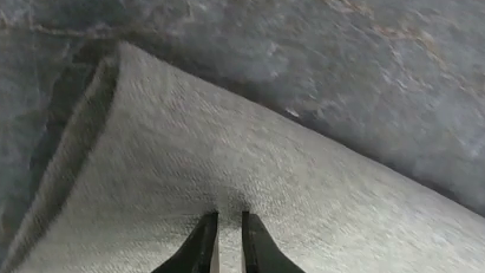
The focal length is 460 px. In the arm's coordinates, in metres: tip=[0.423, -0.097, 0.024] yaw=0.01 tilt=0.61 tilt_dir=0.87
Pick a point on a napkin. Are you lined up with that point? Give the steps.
Napkin: pixel (182, 155)
Where the gripper would land if lowered straight down: (218, 213)
Offset right in the picture ~ -0.012 m
Offset up in the picture ~ 0.024 m
Picture right, in the arm's axes = (cos(yaw), sin(yaw)) = (cos(0.01), sin(0.01)) = (1.000, 0.010)
Picture up, in the arm's axes = (-sin(yaw), cos(yaw)) = (-0.010, 1.000)
Move = offset right * picture right + offset up * picture up = -0.012 * (1.000, 0.010) + 0.024 * (-0.010, 1.000) = (-0.012, 0.024) m
Goal = tip + move = (0.423, -0.097) + (-0.012, 0.024) = (0.411, -0.073) m
Distance to move = sqrt((-0.012)**2 + 0.024**2) = 0.027 m
Lined up (within 0.02 m)? 0.027 >= 0.02, so no
